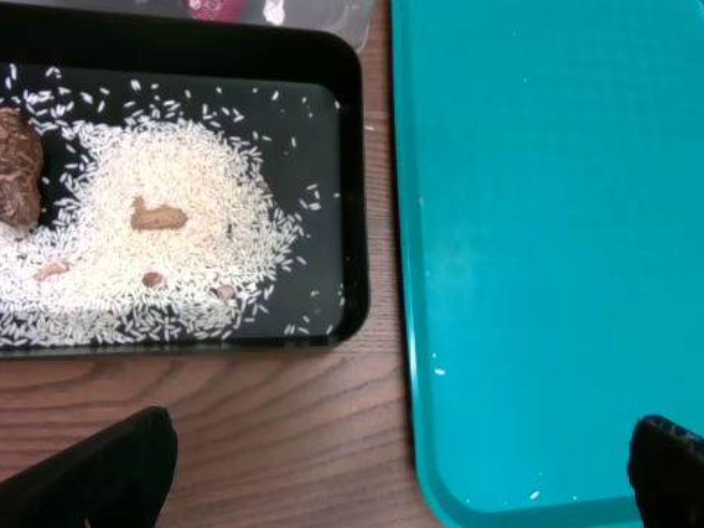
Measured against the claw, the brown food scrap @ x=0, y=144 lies left.
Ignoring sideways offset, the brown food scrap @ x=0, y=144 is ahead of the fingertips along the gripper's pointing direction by 6.8 in.
